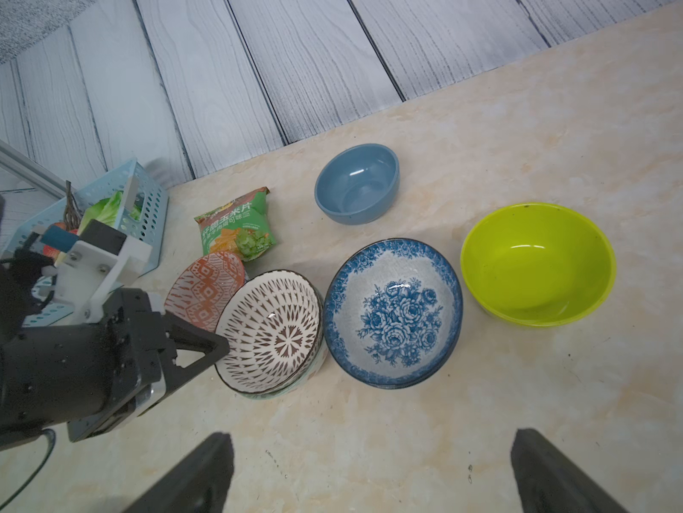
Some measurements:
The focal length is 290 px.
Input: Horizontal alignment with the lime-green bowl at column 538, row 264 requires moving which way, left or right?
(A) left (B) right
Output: B
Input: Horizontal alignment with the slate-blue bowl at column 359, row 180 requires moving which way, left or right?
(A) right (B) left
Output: B
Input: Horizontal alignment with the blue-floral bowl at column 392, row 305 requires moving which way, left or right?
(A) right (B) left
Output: A
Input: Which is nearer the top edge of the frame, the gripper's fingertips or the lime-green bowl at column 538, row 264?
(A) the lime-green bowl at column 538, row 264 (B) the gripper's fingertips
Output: A
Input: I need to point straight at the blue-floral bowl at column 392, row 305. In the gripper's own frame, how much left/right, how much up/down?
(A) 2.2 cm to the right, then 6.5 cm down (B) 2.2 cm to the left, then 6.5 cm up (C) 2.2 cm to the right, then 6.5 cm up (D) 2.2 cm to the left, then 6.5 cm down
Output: A
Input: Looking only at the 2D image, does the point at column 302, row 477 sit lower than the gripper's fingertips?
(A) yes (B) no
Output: A
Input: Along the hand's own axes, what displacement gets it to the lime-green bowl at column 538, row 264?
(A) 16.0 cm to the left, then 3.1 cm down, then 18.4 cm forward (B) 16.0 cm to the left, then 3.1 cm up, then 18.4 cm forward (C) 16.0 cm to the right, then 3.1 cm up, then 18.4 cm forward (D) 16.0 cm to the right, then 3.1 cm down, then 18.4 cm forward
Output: D
